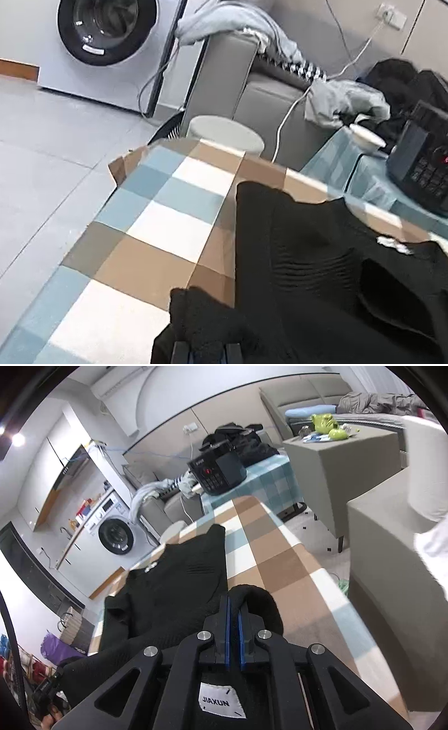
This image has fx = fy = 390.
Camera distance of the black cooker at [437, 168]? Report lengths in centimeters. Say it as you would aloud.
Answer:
One hundred four centimetres.
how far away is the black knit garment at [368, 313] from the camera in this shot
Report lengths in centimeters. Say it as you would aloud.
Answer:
Thirty-seven centimetres.
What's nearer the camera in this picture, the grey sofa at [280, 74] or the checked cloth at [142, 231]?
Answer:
The checked cloth.
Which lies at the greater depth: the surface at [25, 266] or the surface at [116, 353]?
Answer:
The surface at [25, 266].
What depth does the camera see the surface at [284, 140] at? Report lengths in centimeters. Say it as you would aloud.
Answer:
One hundred seventy-nine centimetres.
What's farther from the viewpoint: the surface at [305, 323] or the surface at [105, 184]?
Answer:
The surface at [105, 184].
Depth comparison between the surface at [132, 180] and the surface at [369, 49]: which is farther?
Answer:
The surface at [369, 49].
